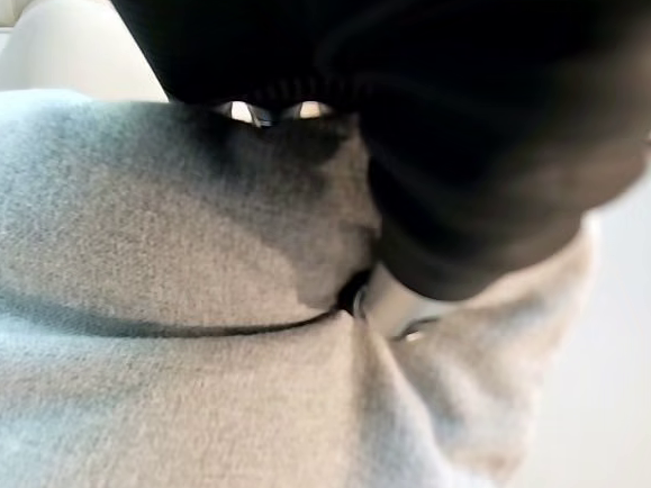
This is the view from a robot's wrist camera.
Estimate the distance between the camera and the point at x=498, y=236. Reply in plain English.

Depth: 2.5 inches.

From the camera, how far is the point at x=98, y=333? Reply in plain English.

The depth is 2.9 inches.

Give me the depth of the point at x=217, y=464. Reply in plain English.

2.9 inches, roughly.

